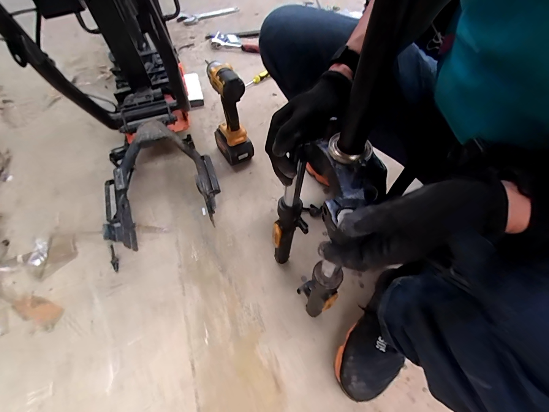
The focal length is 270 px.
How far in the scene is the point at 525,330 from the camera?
0.652 ft

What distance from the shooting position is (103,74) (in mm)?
1082

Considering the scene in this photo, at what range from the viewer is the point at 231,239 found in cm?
66.2

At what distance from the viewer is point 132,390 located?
47.1 centimetres

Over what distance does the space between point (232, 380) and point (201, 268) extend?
0.234 meters

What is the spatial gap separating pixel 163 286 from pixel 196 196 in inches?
10.16

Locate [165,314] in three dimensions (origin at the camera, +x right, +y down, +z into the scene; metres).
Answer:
(-0.226, 0.224, 0.548)

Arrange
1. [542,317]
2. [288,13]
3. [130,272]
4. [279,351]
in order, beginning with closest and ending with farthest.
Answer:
[542,317] < [288,13] < [279,351] < [130,272]

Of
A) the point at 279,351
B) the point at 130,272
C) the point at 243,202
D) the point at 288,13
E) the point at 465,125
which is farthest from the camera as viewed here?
the point at 243,202

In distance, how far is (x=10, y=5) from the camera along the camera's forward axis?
0.368m

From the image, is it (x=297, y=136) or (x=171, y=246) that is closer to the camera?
(x=297, y=136)

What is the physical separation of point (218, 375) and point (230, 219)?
344mm

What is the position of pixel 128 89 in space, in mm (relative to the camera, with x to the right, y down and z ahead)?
(-447, -356, 814)

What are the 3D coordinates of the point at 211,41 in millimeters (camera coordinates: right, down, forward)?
(-299, -775, 1255)

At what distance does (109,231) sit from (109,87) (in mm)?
790

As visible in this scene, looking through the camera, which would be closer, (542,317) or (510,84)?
(542,317)

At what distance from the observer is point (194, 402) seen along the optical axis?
468mm

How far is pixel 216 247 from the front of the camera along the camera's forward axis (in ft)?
2.123

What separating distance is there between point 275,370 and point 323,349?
0.102 m

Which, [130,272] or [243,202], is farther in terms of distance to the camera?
[243,202]

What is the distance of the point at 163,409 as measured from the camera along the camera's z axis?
18.07 inches

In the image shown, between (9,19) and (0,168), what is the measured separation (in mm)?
585

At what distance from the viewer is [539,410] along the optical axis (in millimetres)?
169
